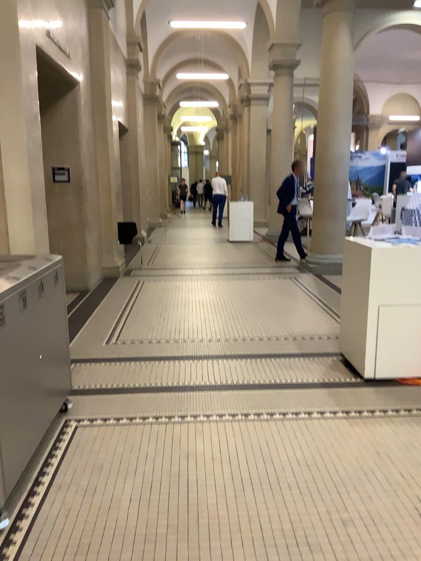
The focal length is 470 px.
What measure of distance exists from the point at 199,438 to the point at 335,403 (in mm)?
1001

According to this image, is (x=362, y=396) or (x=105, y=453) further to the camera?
(x=362, y=396)

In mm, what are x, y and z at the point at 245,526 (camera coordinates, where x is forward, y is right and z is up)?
(2012, 155, -1087)

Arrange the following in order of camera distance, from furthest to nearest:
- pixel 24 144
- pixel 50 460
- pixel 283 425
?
pixel 24 144
pixel 283 425
pixel 50 460

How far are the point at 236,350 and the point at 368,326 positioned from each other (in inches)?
49.0

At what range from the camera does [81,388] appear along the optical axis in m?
3.41

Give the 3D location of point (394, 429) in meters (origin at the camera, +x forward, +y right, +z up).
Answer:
(2.82, 1.12, -0.94)

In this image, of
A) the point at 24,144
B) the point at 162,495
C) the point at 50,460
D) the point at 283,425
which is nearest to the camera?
the point at 162,495

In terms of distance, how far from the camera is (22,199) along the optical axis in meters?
3.20

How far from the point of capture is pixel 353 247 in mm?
3697

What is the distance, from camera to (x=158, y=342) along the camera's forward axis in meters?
4.35

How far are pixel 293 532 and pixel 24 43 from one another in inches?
159

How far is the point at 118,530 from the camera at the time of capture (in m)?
2.00

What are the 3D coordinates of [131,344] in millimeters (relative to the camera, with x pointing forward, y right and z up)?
(4309, -721, -645)

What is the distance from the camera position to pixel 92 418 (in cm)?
296

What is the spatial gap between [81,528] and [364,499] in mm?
1286

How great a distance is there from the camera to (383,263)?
324cm

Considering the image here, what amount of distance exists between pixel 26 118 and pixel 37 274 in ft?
4.46

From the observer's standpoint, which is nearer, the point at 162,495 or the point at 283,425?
the point at 162,495

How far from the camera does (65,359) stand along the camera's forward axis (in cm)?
282

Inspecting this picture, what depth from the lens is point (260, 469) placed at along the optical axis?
2.42 m

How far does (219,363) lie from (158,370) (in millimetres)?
514
